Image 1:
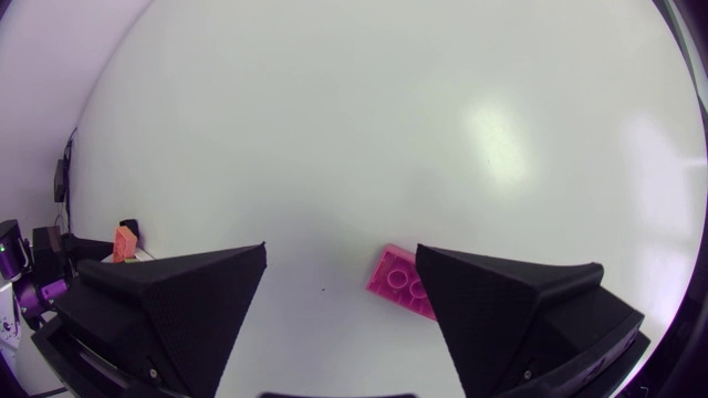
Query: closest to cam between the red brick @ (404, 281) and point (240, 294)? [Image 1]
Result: point (240, 294)
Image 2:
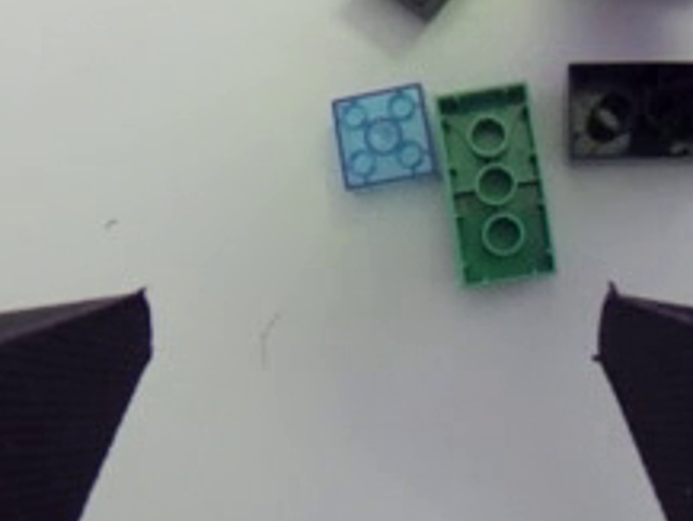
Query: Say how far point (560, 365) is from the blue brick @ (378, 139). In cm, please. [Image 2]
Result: roughly 10.1 cm
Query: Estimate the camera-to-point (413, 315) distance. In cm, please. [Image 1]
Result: roughly 16.4 cm
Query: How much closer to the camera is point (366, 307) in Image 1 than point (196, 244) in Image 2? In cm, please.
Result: 9.7 cm
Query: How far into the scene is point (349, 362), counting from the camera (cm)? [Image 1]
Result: roughly 17.8 cm
